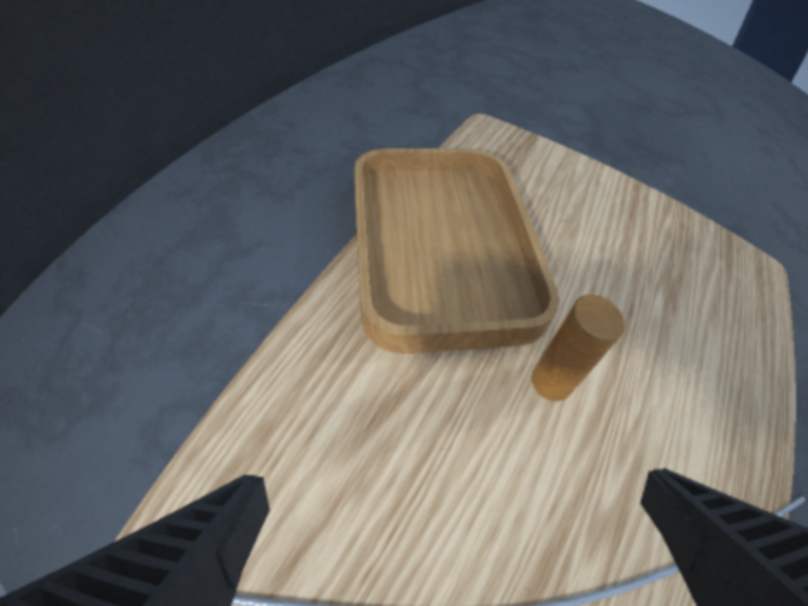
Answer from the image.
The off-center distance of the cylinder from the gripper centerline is 6.5 cm to the right.
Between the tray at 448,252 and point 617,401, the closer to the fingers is point 617,401.
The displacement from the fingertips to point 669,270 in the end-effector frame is 19.1 cm to the right, 2.4 cm up and 23.8 cm forward.
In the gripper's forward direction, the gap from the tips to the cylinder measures 11.0 cm.
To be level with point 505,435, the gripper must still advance 12.9 cm.
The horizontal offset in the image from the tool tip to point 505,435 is 3.6 cm to the right.
